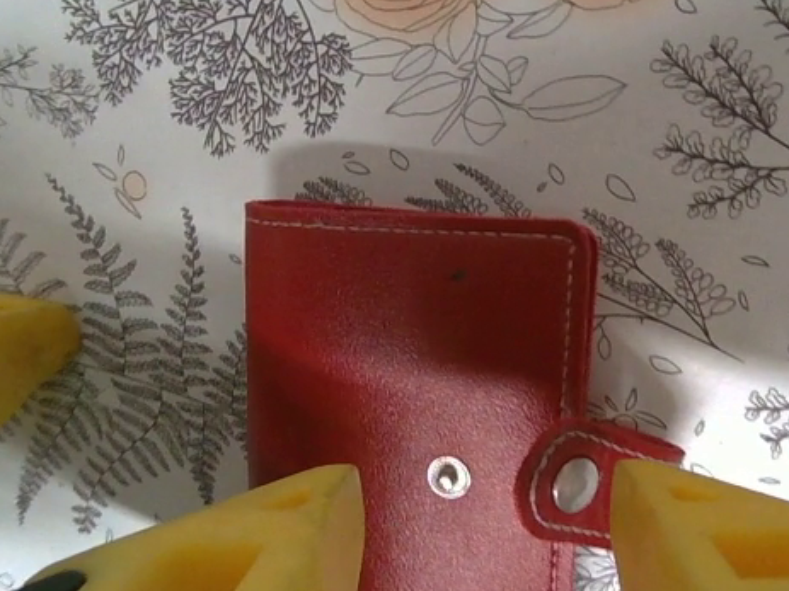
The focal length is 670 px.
Prompt: After flipping this image so left swaps with right, is the silver snap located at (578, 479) on the right or left?
Response: left

Prompt: Which of the silver snap or the red wallet would a wiper moving upward from the image's bottom border reach sooner?
Response: the silver snap

Prompt: Which way would a fan aimed from the silver snap at the red wallet push the air, left or right as seen by the camera?
Response: left

Prompt: In a top-to-bottom list of what's in the photo, would the silver snap be placed after the red wallet?
Response: yes

